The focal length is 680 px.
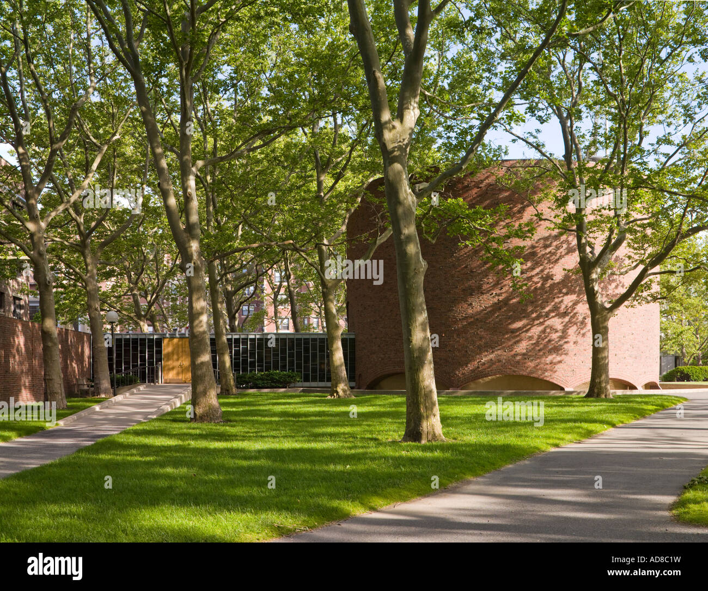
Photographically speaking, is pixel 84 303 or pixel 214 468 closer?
pixel 214 468

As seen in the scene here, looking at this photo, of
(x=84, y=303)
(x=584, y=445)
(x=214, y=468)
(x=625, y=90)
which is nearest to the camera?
(x=214, y=468)

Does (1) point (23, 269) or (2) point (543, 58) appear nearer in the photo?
(2) point (543, 58)

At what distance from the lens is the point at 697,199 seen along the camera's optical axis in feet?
54.4

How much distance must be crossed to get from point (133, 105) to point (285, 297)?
39860 mm

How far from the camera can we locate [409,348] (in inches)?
507

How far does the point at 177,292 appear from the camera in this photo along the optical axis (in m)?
46.3

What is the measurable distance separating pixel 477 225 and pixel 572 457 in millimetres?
8127

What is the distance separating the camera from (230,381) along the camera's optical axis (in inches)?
1133

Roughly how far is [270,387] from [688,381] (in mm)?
28754

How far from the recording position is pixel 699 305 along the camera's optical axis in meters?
47.6

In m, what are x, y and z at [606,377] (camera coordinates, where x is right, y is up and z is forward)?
(9.50, -3.10, 25.75)

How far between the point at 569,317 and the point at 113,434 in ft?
72.2

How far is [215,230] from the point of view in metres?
26.4

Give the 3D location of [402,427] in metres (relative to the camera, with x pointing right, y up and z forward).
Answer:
(1.11, -2.99, 15.52)

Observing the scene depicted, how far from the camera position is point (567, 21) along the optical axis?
1320cm

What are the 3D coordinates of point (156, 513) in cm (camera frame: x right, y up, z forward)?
(-208, -230, 721)

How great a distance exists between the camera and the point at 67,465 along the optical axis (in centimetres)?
1077

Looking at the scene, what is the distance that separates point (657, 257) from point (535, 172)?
26.5 feet

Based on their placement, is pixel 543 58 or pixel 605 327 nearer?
pixel 543 58

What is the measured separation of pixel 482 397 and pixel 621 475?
17031mm

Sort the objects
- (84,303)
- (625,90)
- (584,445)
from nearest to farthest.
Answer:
(584,445) < (625,90) < (84,303)

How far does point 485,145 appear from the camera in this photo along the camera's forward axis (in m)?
24.5
